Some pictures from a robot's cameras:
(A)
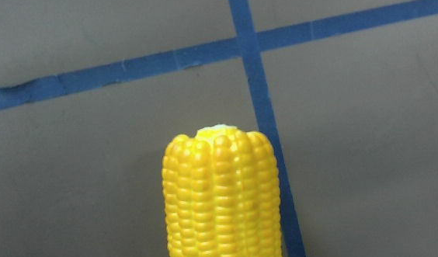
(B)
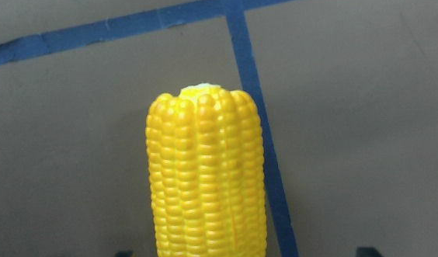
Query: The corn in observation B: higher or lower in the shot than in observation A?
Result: higher
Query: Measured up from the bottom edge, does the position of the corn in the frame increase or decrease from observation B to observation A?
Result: decrease
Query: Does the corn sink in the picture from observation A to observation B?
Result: no
